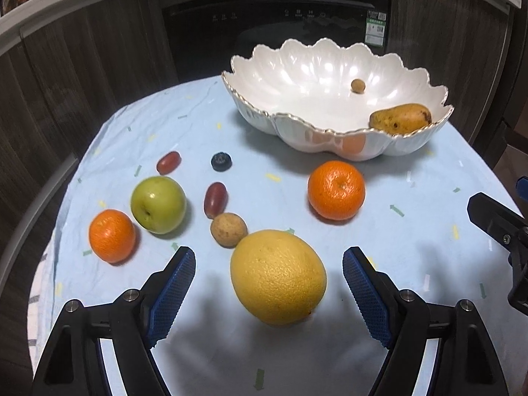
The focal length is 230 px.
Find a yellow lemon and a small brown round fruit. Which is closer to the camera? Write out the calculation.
Yellow lemon: at (278, 277), depth ≈ 10.8 cm
Small brown round fruit: at (227, 229), depth ≈ 16.2 cm
Depths: 10.8 < 16.2
Closer to the camera: yellow lemon
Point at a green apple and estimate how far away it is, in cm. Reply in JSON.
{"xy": [159, 202], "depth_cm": 15.7}
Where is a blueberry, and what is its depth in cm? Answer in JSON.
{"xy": [220, 160], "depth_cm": 22.4}
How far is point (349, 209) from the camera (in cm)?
16.4
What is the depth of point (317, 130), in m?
0.167
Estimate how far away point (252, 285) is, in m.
0.109
